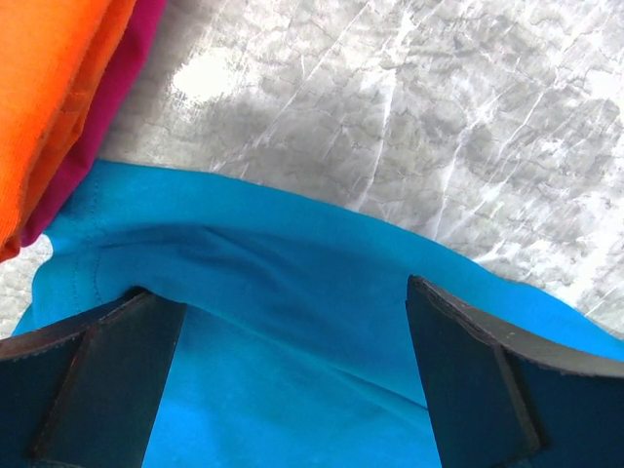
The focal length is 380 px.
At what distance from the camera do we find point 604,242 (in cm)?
17.8

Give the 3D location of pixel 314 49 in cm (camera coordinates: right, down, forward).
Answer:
(0.1, -6.7, 13.5)

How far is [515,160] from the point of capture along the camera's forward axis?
0.523 ft

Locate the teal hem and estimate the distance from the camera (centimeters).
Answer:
(292, 293), 15.9 centimeters

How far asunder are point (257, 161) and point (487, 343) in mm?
99

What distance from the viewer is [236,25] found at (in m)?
0.129

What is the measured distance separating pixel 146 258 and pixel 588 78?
188 millimetres

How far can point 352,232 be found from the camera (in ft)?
0.507

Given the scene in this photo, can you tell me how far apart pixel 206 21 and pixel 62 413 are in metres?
0.121

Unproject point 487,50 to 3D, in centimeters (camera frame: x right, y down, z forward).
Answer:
(6.8, -7.1, 14.5)

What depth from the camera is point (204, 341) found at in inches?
6.39

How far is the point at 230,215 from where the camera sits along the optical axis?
0.473 ft

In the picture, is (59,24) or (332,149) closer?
(59,24)

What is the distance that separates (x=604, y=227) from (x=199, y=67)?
189mm

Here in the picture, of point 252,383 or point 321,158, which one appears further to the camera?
point 252,383

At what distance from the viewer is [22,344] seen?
0.255 ft

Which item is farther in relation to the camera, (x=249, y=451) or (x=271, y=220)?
(x=249, y=451)

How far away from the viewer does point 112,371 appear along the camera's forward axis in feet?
0.311
